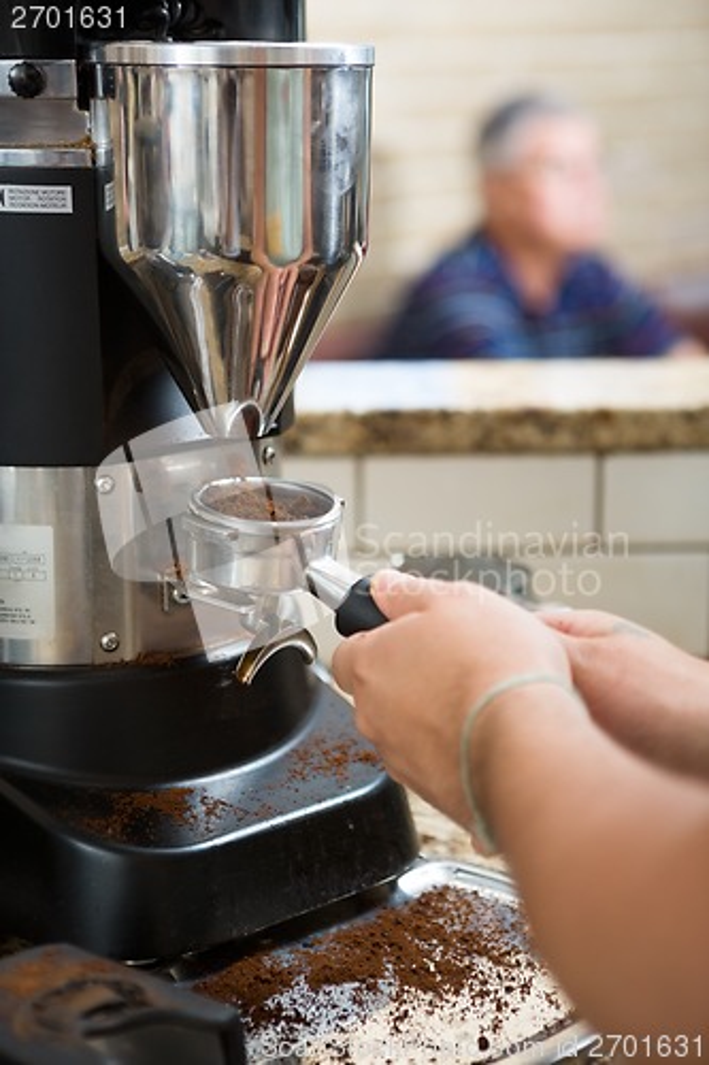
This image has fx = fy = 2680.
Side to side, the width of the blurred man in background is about 0.47 metres.
